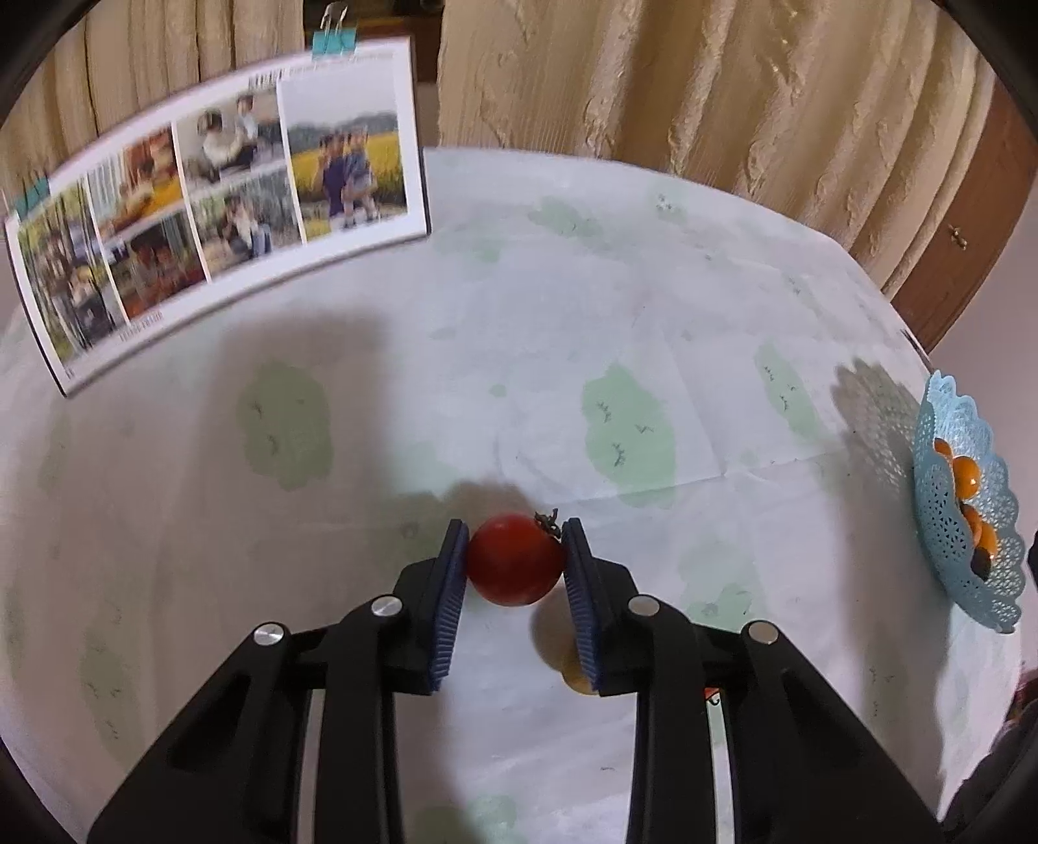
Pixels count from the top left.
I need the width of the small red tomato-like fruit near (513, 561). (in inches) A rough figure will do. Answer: Somewhere near 1 inch.
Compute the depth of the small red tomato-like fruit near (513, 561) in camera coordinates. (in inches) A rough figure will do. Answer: About 4 inches.
